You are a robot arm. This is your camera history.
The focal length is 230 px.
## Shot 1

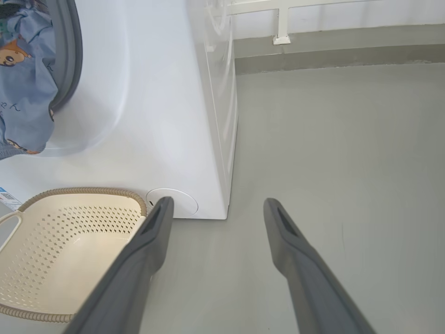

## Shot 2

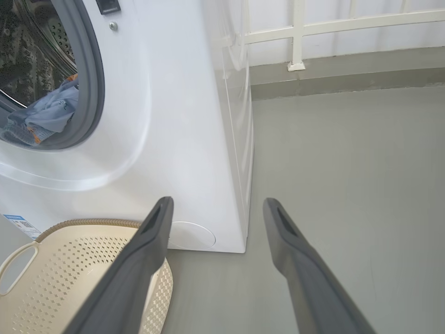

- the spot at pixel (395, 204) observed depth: 51.1 centimetres
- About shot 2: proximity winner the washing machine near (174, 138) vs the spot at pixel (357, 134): the washing machine near (174, 138)
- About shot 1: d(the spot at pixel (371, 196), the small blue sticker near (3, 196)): 86.7 centimetres
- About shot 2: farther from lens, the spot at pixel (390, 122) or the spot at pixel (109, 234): the spot at pixel (390, 122)
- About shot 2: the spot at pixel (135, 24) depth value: 21.7 centimetres
